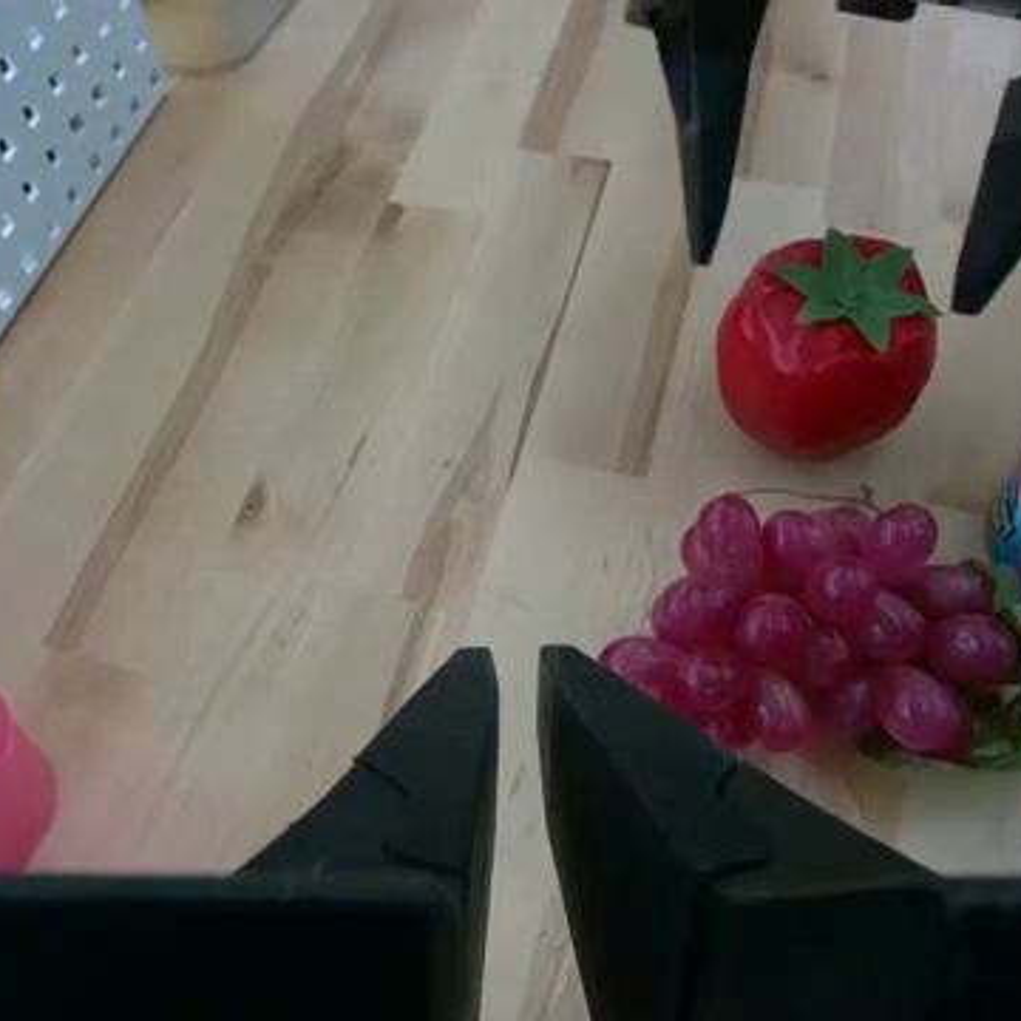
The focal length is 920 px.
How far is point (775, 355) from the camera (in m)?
0.272
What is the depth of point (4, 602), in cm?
30.7
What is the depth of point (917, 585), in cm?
24.5
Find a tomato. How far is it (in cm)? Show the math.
Pixel: (826, 341)
Edges: (785, 245), (864, 442)
Span in the image = sqrt((864 - 785)^2 + (442 - 245)^2) = 212 px
True span: about 6.5 cm
Distance = focal length * true span / span in the image = 920 * 6.5 / 212 = 28.2 cm
